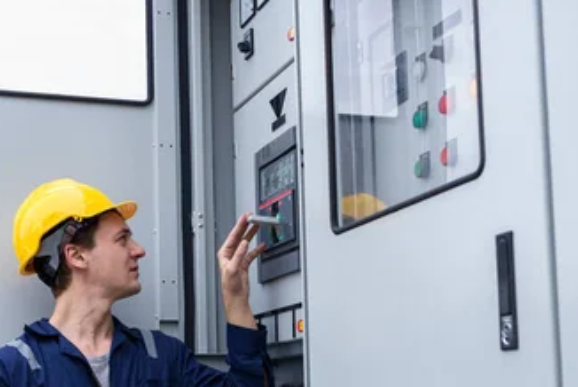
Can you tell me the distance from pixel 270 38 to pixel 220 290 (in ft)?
2.35

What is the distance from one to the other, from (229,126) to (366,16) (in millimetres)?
1215

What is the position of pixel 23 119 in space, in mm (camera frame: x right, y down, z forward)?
(-725, -201, 3169)

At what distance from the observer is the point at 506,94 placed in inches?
62.1

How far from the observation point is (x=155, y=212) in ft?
10.6

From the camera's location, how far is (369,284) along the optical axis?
6.52ft

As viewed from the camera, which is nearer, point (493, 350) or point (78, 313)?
point (493, 350)

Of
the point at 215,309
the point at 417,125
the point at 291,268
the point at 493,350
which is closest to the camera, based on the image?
the point at 493,350

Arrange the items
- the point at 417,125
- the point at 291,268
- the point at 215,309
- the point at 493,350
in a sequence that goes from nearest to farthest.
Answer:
the point at 493,350
the point at 417,125
the point at 291,268
the point at 215,309

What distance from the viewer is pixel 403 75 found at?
203 cm

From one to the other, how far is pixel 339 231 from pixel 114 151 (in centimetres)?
126

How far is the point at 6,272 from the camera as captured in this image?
3.09 metres

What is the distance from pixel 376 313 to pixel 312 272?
299 mm

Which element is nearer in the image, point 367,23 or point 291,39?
point 367,23

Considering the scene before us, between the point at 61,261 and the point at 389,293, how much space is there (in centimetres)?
132

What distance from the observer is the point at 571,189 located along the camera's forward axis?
143 cm

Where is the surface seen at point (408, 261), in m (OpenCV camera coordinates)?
(0.19, 0.11, 1.85)

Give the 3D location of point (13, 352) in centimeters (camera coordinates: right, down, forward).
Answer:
(-68, 39, 284)

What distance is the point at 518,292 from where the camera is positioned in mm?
1532

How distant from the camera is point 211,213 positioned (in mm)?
3242

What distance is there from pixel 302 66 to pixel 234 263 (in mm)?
689

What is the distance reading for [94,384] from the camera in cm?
284

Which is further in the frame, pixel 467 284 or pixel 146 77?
pixel 146 77
